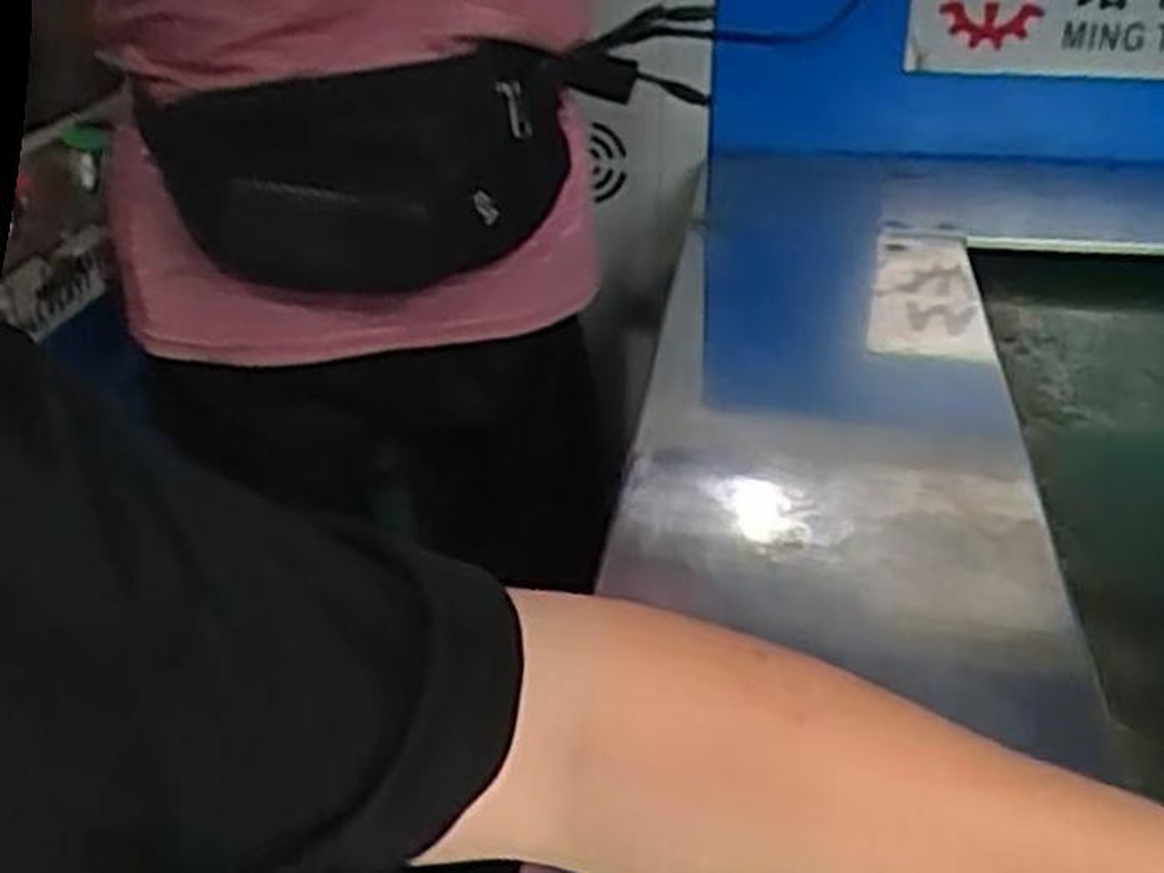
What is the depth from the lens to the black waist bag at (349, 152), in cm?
78.8
